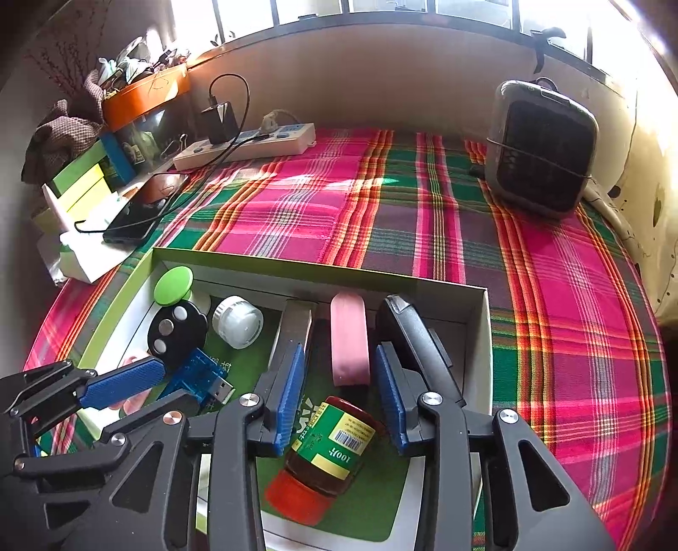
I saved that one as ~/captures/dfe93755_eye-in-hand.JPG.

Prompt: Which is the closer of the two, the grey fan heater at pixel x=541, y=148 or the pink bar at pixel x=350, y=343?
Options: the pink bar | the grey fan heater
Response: the pink bar

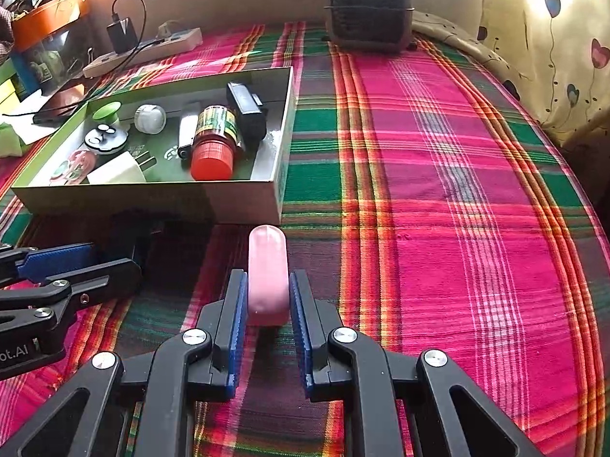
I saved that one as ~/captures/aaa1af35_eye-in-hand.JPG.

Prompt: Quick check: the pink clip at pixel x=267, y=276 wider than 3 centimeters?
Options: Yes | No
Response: No

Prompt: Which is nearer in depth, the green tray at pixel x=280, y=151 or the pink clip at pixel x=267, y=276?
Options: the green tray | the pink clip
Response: the pink clip

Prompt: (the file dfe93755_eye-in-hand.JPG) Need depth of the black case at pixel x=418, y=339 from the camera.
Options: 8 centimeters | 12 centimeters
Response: 12 centimeters

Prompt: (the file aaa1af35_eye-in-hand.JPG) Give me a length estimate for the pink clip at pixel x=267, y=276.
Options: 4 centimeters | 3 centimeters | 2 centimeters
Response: 4 centimeters

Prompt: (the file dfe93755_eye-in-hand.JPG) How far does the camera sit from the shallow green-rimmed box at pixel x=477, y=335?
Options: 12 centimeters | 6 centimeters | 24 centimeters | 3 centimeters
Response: 12 centimeters

